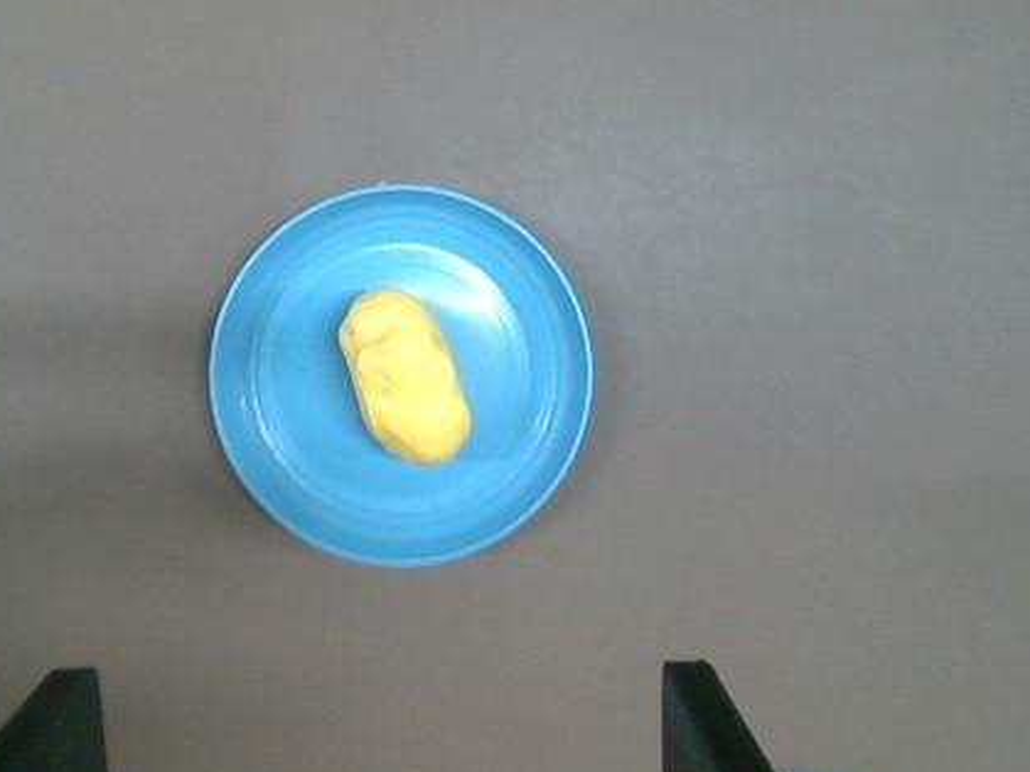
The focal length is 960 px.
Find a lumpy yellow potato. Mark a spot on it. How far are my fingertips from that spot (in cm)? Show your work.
Where the fingertips would meet: at (383, 682), depth ≈ 16.4 cm
Lumpy yellow potato: at (404, 372), depth ≈ 45.7 cm
Forward = object depth − fingertip depth = 45.7 − 16.4 = 29.3 cm
Right of the fingertips ≈ -0.9 cm
Down from the fingertips ≈ -4.2 cm
Total distance = √(forward² + right² + down²) = √(29.3² + (-0.9)² + (-4.2)²) = 29.6 cm
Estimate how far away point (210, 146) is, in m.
0.50
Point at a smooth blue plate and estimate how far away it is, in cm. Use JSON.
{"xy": [502, 456], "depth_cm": 51.1}
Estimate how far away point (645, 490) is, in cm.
52.1
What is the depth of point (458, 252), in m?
0.50
